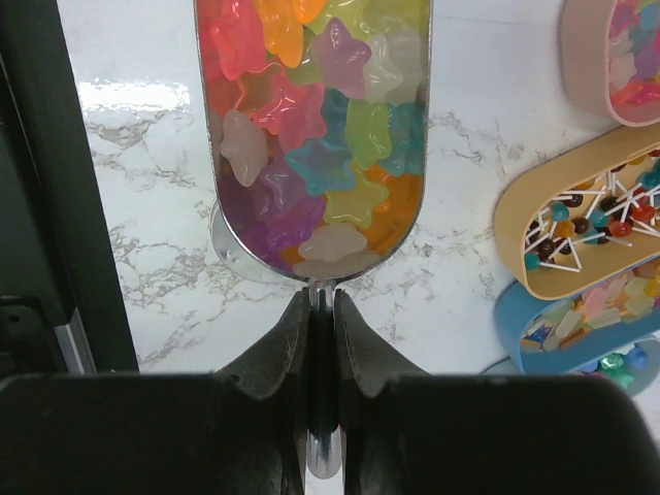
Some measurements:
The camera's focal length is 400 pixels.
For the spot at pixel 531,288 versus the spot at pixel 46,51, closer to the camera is the spot at pixel 46,51.
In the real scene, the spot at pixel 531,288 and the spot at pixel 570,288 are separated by 3.6 cm, point to point.
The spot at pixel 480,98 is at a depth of 26.4 cm.
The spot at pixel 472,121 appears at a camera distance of 27.2 cm.
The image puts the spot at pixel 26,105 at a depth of 21.5 cm.
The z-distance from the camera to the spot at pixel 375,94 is 10.5 cm.
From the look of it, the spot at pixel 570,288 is 31.8 cm from the camera.
